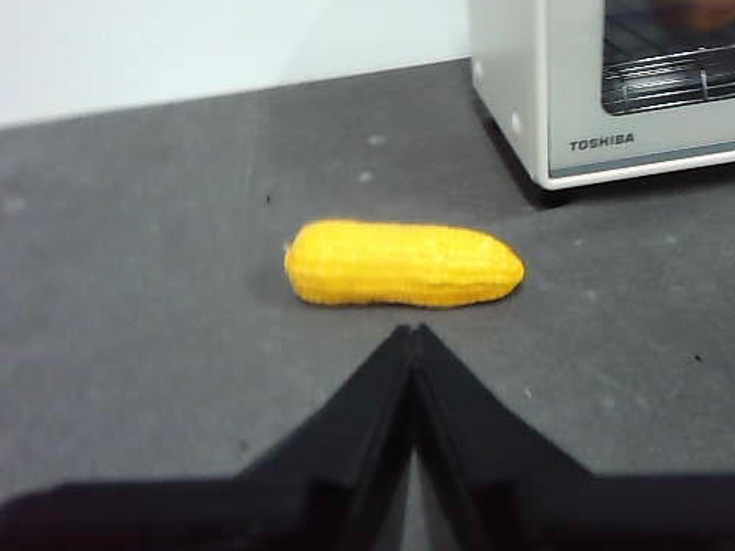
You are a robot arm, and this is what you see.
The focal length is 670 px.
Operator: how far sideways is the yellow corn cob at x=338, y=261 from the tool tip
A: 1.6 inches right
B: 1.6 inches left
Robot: B: 1.6 inches left
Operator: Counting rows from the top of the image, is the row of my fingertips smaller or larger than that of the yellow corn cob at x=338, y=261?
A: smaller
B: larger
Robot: B: larger
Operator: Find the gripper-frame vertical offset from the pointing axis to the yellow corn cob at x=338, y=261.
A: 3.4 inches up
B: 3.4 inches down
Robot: B: 3.4 inches down
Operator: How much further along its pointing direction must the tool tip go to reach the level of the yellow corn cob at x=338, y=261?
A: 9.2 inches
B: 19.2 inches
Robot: A: 9.2 inches
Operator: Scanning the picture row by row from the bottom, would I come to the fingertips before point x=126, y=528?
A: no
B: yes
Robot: A: no
